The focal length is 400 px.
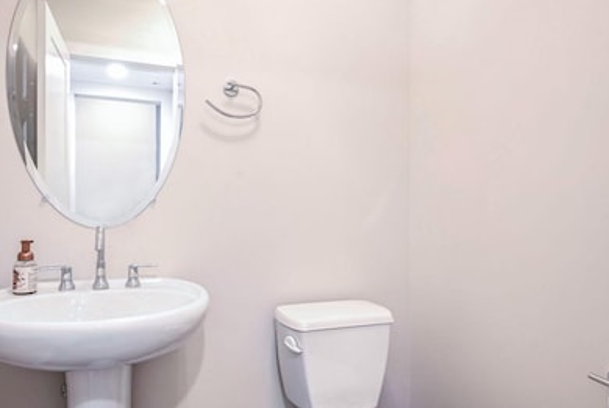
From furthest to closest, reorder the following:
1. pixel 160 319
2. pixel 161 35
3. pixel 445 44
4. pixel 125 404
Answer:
1. pixel 445 44
2. pixel 161 35
3. pixel 125 404
4. pixel 160 319

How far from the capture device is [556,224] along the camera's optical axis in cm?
126

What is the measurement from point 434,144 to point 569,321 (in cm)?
76

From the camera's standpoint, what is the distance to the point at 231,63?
4.71 ft

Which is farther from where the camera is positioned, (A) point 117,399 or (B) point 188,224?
(B) point 188,224

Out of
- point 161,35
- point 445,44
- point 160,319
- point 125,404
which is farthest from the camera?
point 445,44

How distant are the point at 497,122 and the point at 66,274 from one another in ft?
4.82

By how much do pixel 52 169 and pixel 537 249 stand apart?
153 centimetres

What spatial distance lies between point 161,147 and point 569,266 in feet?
4.23

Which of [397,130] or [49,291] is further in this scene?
[397,130]

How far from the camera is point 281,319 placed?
4.54 feet

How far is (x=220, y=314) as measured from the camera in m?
1.40

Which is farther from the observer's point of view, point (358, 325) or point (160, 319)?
point (358, 325)

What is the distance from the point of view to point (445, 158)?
1.63 metres

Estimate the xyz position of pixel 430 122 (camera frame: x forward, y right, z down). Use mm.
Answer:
(1698, 486, -323)

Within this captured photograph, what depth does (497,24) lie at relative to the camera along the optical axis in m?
1.45

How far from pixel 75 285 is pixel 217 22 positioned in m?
1.02

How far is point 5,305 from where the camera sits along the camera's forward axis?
3.09 feet

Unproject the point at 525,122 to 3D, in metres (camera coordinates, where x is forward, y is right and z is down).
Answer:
(1.35, 0.67, -0.25)

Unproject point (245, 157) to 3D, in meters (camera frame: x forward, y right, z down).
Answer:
(1.45, -0.23, -0.17)

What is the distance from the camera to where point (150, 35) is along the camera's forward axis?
1316 mm

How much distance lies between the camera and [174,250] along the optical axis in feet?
4.33

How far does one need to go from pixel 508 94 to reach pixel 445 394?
1.11 metres
